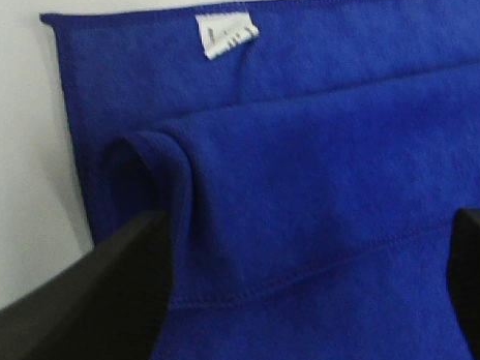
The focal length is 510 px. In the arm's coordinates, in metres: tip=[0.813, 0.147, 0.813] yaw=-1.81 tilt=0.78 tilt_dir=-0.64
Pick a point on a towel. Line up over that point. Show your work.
Towel: pixel (393, 168)
Where the gripper would land: (220, 264)
Gap right in the image: about 0.080 m
Gap up in the image: about 0.046 m
Image right, in the arm's axes = (cos(yaw), sin(yaw)) = (cos(-1.81), sin(-1.81)) = (-0.237, -0.972)
Image up, in the arm's axes = (-sin(yaw), cos(yaw)) = (0.972, -0.237)
Move = gap right * image right + gap up * image up = 0.080 * (-0.237, -0.972) + 0.046 * (0.972, -0.237) = (0.026, -0.089) m
Target = tip + move = (0.813, 0.147) + (0.026, -0.089) = (0.839, 0.058) m
Distance to move = sqrt(0.026^2 + (-0.089)^2) = 0.093 m
Lined up already (within 0.02 m)? 0.093 >= 0.02, so no
